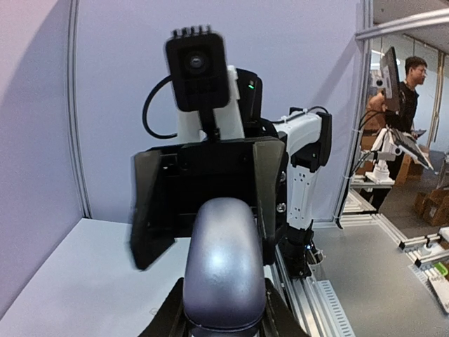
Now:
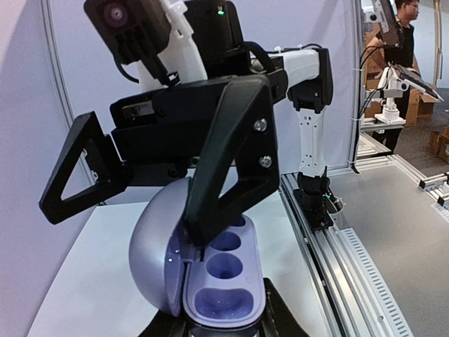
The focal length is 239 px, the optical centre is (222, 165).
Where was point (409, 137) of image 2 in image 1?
[396, 196]
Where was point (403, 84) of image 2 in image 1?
[397, 149]
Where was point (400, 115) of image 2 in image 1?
[390, 176]
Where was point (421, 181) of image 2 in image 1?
[402, 242]
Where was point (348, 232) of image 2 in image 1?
[324, 283]
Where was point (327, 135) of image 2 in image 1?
[318, 188]
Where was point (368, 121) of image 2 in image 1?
[358, 178]
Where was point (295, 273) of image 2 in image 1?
hidden
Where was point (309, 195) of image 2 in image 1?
[292, 244]
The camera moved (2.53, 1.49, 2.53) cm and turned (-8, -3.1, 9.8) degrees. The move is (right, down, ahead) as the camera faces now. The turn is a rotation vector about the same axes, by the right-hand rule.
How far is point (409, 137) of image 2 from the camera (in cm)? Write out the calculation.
Match in image 1: (396, 196)
Lens distortion: too large to triangulate
Depth by eye ≈ 274.0 cm
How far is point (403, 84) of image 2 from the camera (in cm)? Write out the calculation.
Match in image 1: (397, 149)
Lens distortion: too large to triangulate
Depth by eye ≈ 69.8 cm
